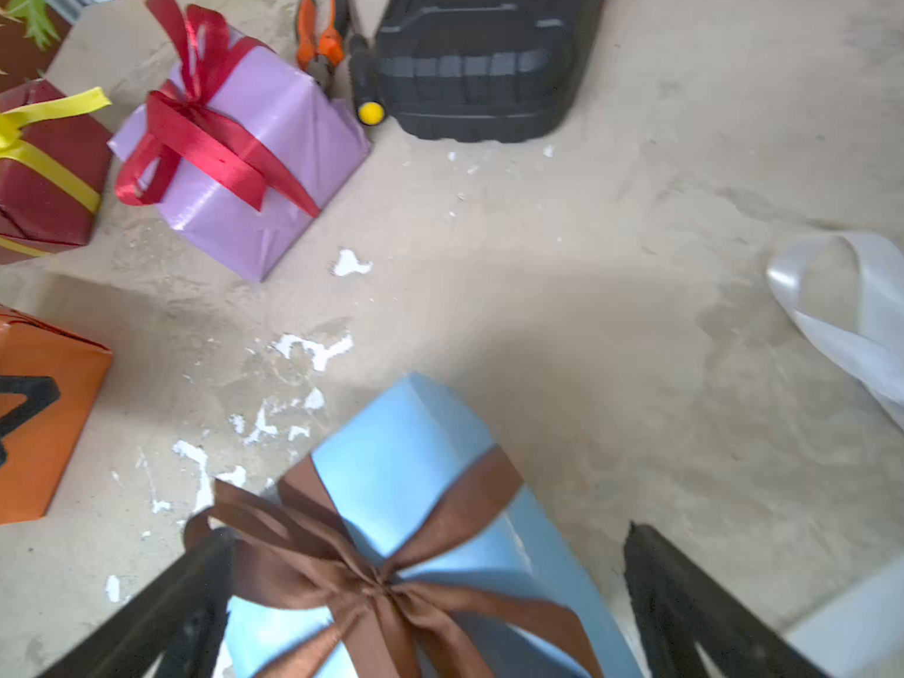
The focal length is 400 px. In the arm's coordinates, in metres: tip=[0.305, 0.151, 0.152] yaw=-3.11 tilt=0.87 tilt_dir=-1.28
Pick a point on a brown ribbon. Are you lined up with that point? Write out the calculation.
Brown ribbon: pixel (299, 564)
Going straight down, the gripper lands at: (475, 528)
Error right in the picture ≈ -0.064 m
Error up in the picture ≈ -0.012 m
Picture right, in the arm's axes = (cos(yaw), sin(yaw)) = (cos(-3.11), sin(-3.11)) = (-1.000, -0.032)
Picture up, in the arm's axes = (-sin(yaw), cos(yaw)) = (0.032, -1.000)
Move = error right × picture right + error up × picture up = -0.064 × (-1.000, -0.032) + (-0.012) × (0.032, -1.000) = (0.064, 0.014) m
New position = tip + move = (0.305, 0.151) + (0.064, 0.014) = (0.369, 0.165) m
Length of the move = √(0.064² + 0.014²) = 0.066 m
Lined up (within 0.02 m)? 0.066 ≥ 0.02, so no
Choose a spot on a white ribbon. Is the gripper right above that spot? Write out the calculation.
White ribbon: pixel (862, 627)
Going straight down, the gripper lands at: (475, 528)
Error right in the picture ≈ 0.151 m
Error up in the picture ≈ -0.038 m
Picture right, in the arm's axes = (cos(yaw), sin(yaw)) = (cos(-3.11), sin(-3.11)) = (-1.000, -0.032)
Picture up, in the arm's axes = (-sin(yaw), cos(yaw)) = (0.032, -1.000)
Move = error right × picture right + error up × picture up = 0.151 × (-1.000, -0.032) + (-0.038) × (0.032, -1.000) = (-0.152, 0.033) m
New position = tip + move = (0.305, 0.151) + (-0.152, 0.033) = (0.153, 0.184) m
Length of the move = √((-0.152)² + 0.033²) = 0.156 m
Lined up (within 0.02 m)? 0.156 ≥ 0.02, so no
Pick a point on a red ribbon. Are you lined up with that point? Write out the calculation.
Red ribbon: pixel (193, 133)
Going straight down, the gripper lands at: (475, 528)
Error right in the picture ≈ -0.168 m
Error up in the picture ≈ 0.205 m
Picture right, in the arm's axes = (cos(yaw), sin(yaw)) = (cos(-3.11), sin(-3.11)) = (-1.000, -0.032)
Picture up, in the arm's axes = (-sin(yaw), cos(yaw)) = (0.032, -1.000)
Move = error right × picture right + error up × picture up = -0.168 × (-1.000, -0.032) + 0.205 × (0.032, -1.000) = (0.175, -0.200) m
New position = tip + move = (0.305, 0.151) + (0.175, -0.200) = (0.480, -0.049) m
Length of the move = √(0.175² + (-0.200)²) = 0.266 m
Lined up (within 0.02 m)? 0.266 ≥ 0.02, so no
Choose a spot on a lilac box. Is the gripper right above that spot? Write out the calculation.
Lilac box: pixel (272, 97)
Going straight down, the gripper lands at: (475, 528)
Error right in the picture ≈ -0.126 m
Error up in the picture ≈ 0.236 m
Picture right, in the arm's axes = (cos(yaw), sin(yaw)) = (cos(-3.11), sin(-3.11)) = (-1.000, -0.032)
Picture up, in the arm's axes = (-sin(yaw), cos(yaw)) = (0.032, -1.000)
Move = error right × picture right + error up × picture up = -0.126 × (-1.000, -0.032) + 0.236 × (0.032, -1.000) = (0.134, -0.232) m
New position = tip + move = (0.305, 0.151) + (0.134, -0.232) = (0.439, -0.081) m
Length of the move = √(0.134² + (-0.232)²) = 0.268 m
Lined up (within 0.02 m)? 0.268 ≥ 0.02, so no
